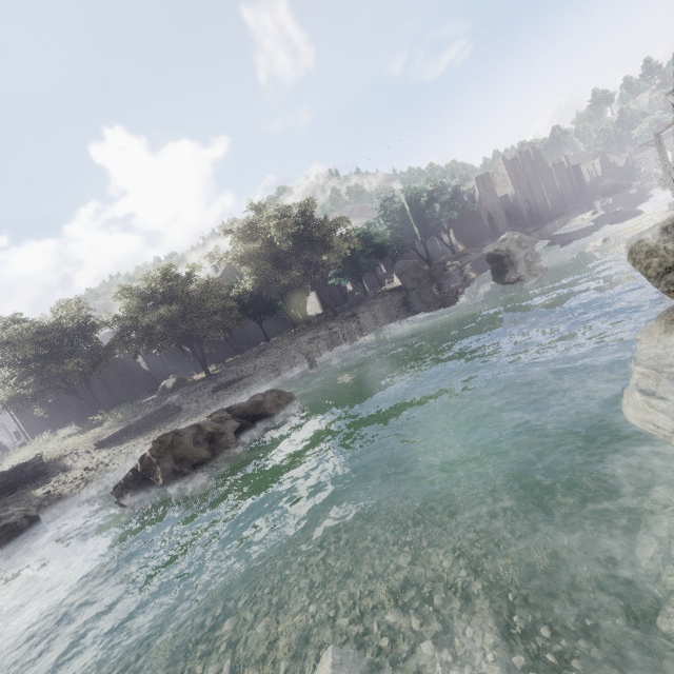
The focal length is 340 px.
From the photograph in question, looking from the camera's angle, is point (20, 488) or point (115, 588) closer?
point (115, 588)

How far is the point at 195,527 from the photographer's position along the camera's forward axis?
9086 mm

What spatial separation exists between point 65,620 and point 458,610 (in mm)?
7748

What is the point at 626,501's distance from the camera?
5.30 m

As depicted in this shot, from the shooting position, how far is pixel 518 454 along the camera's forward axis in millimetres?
6797

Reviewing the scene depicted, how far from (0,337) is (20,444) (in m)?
23.0

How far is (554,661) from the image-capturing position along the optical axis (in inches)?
135

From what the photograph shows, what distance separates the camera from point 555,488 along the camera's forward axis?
18.7ft

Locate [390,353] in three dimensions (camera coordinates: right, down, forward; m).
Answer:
(2.85, 0.87, 18.03)

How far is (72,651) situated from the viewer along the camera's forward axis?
20.9 feet

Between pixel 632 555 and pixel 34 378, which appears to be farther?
pixel 34 378

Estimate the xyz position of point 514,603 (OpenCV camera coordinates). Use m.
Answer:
(2.11, 3.17, 4.00)

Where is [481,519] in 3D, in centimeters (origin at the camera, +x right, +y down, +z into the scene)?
(234, 295, 545)

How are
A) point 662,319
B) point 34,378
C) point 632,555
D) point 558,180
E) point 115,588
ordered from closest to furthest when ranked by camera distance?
point 632,555
point 662,319
point 115,588
point 34,378
point 558,180

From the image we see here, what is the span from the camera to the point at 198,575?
6988 mm

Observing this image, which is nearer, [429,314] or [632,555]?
[632,555]

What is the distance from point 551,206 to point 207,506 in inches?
2971

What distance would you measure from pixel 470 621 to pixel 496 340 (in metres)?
11.7

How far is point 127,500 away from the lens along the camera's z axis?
952 cm

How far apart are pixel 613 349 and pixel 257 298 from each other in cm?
3122

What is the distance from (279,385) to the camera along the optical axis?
1845 centimetres

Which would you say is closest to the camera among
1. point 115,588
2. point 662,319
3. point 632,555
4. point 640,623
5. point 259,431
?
point 640,623

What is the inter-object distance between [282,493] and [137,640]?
3720 mm
